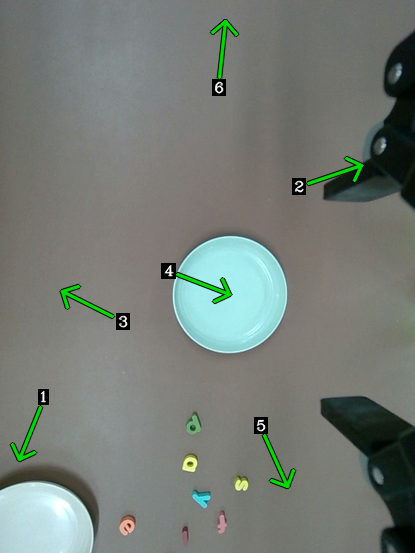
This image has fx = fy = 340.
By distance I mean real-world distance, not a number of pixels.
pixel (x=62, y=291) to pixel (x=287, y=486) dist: 54 centimetres
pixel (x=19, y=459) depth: 55 centimetres
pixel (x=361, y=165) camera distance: 12 centimetres
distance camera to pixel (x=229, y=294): 59 centimetres
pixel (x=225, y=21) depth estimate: 57 centimetres
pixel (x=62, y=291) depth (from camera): 55 centimetres
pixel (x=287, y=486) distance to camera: 63 centimetres
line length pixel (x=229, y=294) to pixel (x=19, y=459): 44 centimetres
